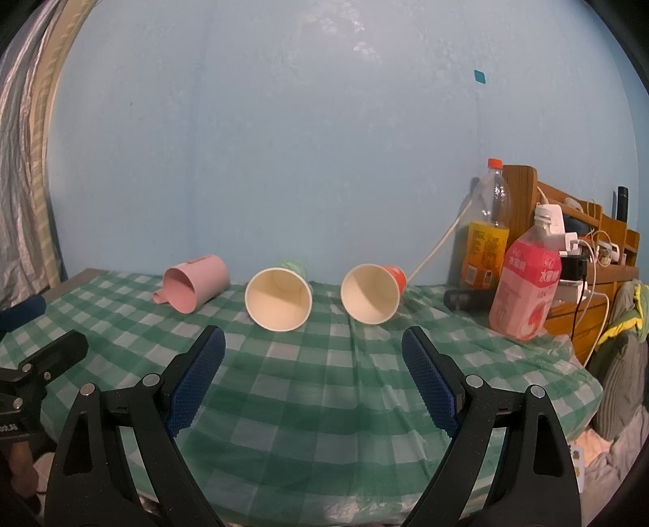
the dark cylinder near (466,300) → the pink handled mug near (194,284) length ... 43.3 centimeters.
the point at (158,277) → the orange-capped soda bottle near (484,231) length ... 65.2 centimeters.
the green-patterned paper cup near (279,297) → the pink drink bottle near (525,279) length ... 35.4 centimeters.
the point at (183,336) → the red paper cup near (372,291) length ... 28.6 centimeters.
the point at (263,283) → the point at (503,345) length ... 35.4 centimeters.
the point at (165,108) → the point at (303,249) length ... 41.1 centimeters.
